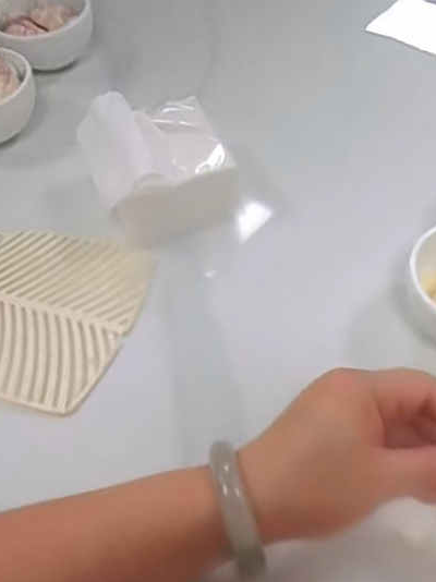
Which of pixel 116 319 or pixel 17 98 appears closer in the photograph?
pixel 116 319

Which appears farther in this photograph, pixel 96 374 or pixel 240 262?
pixel 240 262

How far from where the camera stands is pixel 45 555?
0.269 metres

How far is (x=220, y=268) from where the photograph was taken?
0.463m

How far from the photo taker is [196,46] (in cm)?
64.7

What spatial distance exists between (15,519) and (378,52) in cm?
54.1

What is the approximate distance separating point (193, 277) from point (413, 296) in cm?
15.9

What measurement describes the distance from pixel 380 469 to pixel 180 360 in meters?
0.179

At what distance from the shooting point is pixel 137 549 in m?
0.267

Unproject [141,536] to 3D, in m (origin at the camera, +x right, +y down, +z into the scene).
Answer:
(-0.035, 0.111, 0.269)

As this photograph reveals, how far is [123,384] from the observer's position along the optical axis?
1.305 ft

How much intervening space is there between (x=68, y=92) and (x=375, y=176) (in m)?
0.295

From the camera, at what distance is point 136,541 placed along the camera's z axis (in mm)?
268

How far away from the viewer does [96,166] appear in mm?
465

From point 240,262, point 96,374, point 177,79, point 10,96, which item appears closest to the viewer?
point 96,374

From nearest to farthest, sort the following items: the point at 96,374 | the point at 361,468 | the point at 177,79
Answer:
the point at 361,468
the point at 96,374
the point at 177,79

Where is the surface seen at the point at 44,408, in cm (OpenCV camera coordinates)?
(-11.1, 7.5, 39.2)

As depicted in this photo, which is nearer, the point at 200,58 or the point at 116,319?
the point at 116,319

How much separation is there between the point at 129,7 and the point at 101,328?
0.414 m

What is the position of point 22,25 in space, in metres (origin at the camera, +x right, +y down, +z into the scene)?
(-0.182, -0.245, 0.620)

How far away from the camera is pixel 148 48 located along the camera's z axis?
653 millimetres

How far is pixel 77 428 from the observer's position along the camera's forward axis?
386 mm

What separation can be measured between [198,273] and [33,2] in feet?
1.175
